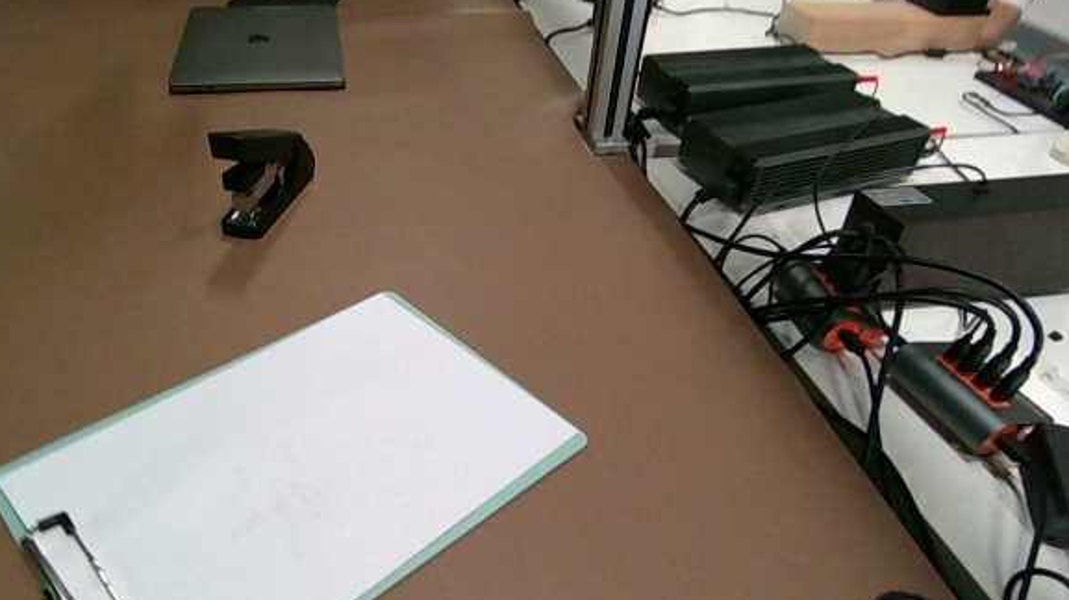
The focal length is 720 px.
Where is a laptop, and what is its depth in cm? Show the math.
Location: (234, 47)
Endpoints: (179, 50), (340, 45)
Size in the image = sqrt((340 - 179)^2 + (50 - 45)^2) = 161 px
True size ≈ 20.9 cm
Distance = focal length * true size / size in the image = 720 * 20.9 / 161 = 93.5 cm
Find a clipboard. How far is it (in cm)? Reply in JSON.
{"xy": [234, 513], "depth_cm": 42.0}
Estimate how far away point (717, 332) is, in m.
0.57
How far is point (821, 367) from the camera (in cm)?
56.2
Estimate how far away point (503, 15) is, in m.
1.15
